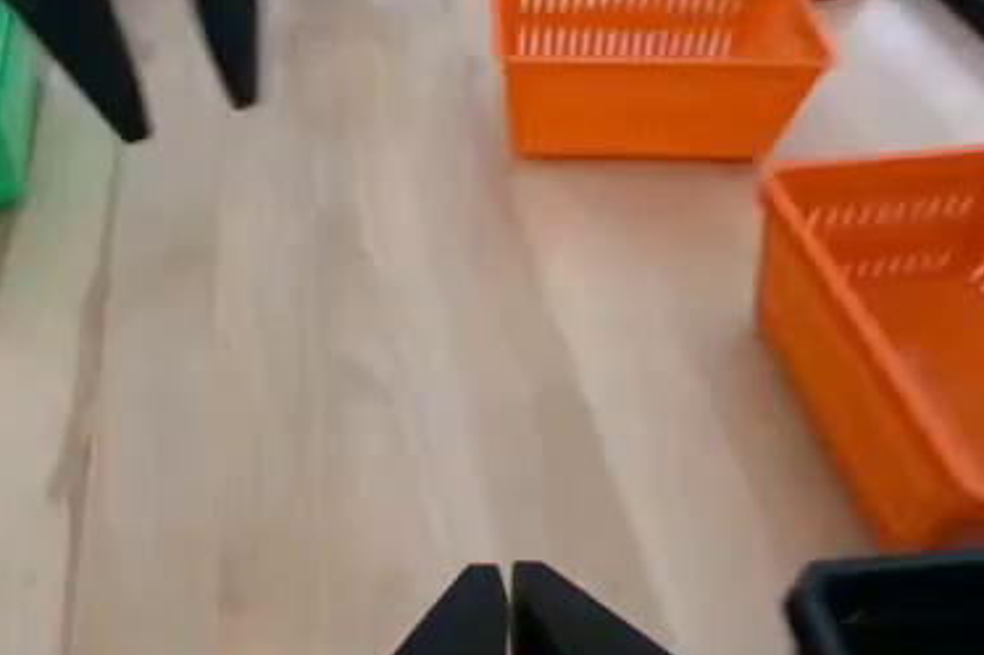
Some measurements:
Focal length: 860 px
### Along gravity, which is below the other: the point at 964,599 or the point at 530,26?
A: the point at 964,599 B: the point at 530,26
B: the point at 530,26

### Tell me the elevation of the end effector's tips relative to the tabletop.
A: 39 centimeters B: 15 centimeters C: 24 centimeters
B: 15 centimeters

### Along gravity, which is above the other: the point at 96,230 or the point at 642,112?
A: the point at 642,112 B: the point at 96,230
A: the point at 642,112

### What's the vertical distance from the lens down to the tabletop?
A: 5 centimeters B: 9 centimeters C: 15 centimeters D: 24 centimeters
D: 24 centimeters

